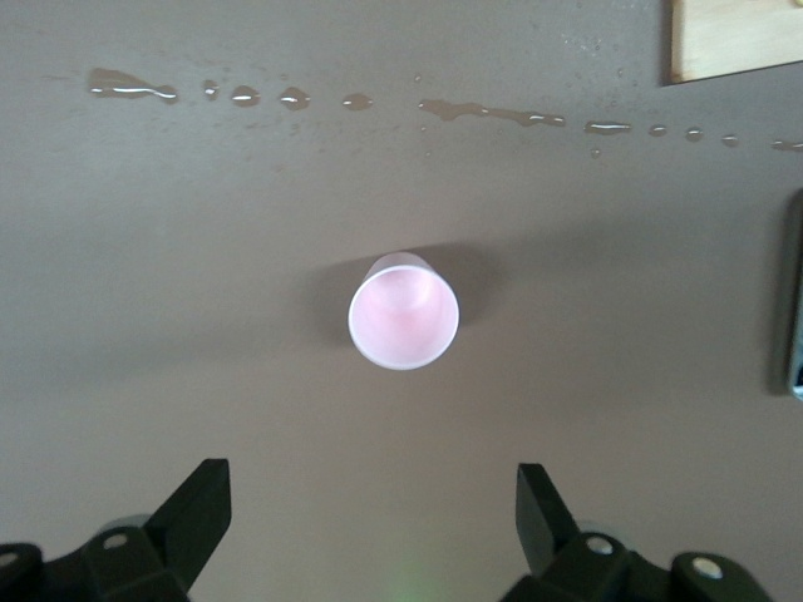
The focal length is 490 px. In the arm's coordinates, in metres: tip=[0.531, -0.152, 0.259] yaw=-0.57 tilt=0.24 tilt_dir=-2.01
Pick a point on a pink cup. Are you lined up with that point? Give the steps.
Pink cup: pixel (403, 312)
Where the gripper would land: (382, 281)
Offset right in the image ≈ 0.016 m
Offset up in the image ≈ -0.029 m
Image right, in the arm's axes = (cos(yaw), sin(yaw)) = (cos(-0.57), sin(-0.57)) = (0.842, -0.540)
Image up, in the arm's axes = (-sin(yaw), cos(yaw)) = (0.540, 0.842)
Move = offset right · image right + offset up · image up = 0.016 · (0.842, -0.540) + (-0.029) · (0.540, 0.842) = (-0.002, -0.033) m
New position = tip + move = (0.531, -0.152) + (-0.002, -0.033) = (0.529, -0.185) m
Length of the move = √((-0.002)² + (-0.033)²) = 0.033 m
Lined up (within 0.02 m)? 0.033 ≥ 0.02, so no
